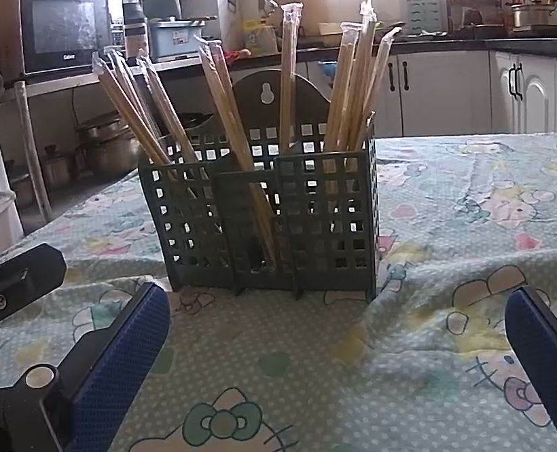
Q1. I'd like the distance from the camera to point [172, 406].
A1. In camera coordinates, point [172, 406] has a depth of 22.2 centimeters.

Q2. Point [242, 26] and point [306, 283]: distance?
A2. Point [306, 283] lies at a distance from point [242, 26] of about 232.6 centimeters.

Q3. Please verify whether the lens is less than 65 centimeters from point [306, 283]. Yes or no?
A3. Yes.

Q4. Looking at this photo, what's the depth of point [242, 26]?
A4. In this image, the depth of point [242, 26] is roughly 227.9 centimeters.

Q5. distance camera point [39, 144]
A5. Measured from the camera, point [39, 144] is 132.1 centimeters away.

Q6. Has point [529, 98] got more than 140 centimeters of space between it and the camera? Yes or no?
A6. No.

